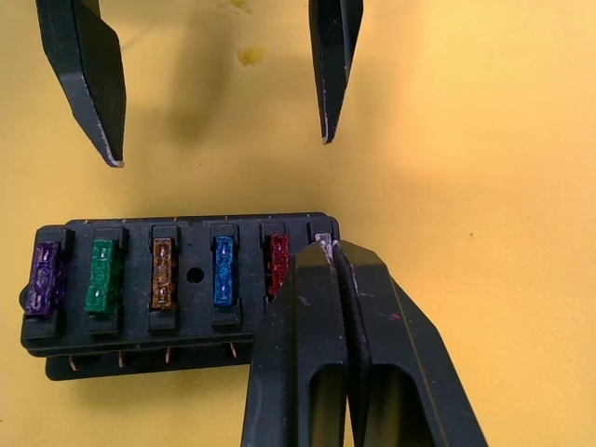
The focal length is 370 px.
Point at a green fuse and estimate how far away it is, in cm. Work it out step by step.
Position in the image: (102, 293)
Opposite edges: (100, 313), (110, 240)
Apparent size = √((110 − 100)² + (313 − 240)²) = 74 px
True size ≈ 2.0 cm
Depth = focal length × true size ÷ apparent size = 370 × 2.0 ÷ 74 = 10.0 cm
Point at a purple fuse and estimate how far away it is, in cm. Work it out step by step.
Position in the image: (48, 274)
Opposite edges: (42, 315), (54, 242)
Apparent size = √((54 − 42)² + (315 − 242)²) = 74 px
True size ≈ 2.0 cm
Depth = focal length × true size ÷ apparent size = 370 × 2.0 ÷ 74 = 10.0 cm
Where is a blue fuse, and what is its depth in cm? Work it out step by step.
Position in the image: (224, 244)
Opposite edges: (222, 306), (224, 237)
Apparent size = √((224 − 222)² + (306 − 237)²) = 69 px
True size ≈ 1.9 cm
Depth = focal length × true size ÷ apparent size = 370 × 1.9 ÷ 69 = 10.2 cm
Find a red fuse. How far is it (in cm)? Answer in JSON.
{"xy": [280, 244], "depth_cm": 10.7}
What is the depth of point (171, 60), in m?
0.16
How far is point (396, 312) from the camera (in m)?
0.07
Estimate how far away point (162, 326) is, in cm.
9.5
